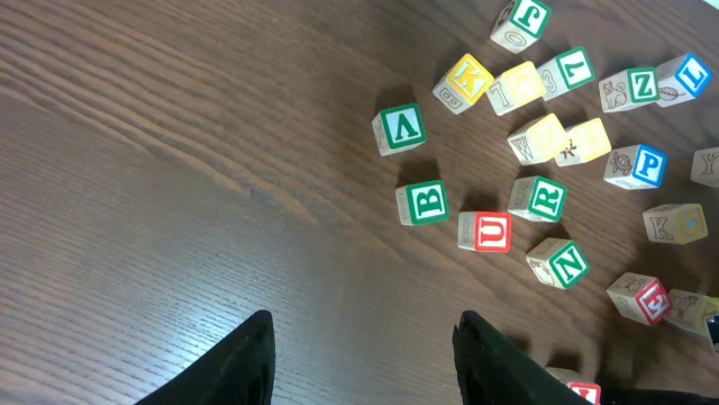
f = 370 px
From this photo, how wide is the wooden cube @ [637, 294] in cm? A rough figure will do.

4 cm

